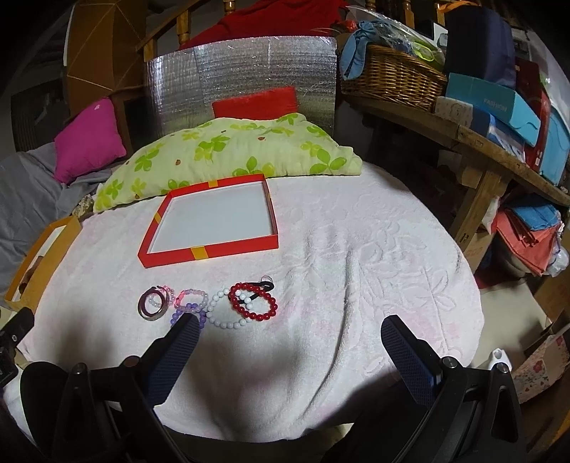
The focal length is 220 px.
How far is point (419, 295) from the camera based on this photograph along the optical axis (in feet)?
1.005

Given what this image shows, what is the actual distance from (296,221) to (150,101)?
1131 millimetres

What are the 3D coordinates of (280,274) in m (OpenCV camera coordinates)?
(-0.012, 0.036, 0.335)

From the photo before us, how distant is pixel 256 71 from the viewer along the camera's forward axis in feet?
2.592

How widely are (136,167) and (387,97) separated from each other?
0.861 m

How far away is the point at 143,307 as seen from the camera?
288 mm

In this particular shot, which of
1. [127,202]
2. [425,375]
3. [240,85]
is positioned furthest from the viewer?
[240,85]

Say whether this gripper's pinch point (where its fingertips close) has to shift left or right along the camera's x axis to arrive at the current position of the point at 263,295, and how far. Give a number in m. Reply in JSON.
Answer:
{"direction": "left", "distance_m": 0.037}

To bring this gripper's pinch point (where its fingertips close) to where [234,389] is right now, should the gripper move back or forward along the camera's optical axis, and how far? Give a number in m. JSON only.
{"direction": "forward", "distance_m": 0.088}

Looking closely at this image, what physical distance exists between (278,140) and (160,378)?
2.037 feet

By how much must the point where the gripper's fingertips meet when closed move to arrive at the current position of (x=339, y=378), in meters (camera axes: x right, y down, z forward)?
(0.061, 0.120, 0.102)

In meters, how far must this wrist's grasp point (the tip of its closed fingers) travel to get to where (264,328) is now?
0.161

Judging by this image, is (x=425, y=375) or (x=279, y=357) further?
(x=279, y=357)

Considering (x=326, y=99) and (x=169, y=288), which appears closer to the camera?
(x=169, y=288)

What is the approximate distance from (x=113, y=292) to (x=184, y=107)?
1.031 metres

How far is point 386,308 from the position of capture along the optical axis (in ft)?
0.960

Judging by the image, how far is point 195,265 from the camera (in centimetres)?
35.2

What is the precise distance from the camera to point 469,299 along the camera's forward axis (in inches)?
11.64

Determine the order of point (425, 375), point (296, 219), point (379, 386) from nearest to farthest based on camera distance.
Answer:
point (425, 375) < point (379, 386) < point (296, 219)

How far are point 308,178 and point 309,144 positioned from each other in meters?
0.104

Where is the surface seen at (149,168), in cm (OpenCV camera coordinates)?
(-42.1, -25.0, 53.2)

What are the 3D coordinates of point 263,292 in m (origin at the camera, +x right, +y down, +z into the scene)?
(-0.036, 0.058, 0.303)

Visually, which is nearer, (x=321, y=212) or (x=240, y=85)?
(x=321, y=212)

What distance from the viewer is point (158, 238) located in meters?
0.406

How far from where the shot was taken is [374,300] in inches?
11.91

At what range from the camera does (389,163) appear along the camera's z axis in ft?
3.456

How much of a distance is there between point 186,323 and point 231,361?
0.589 ft
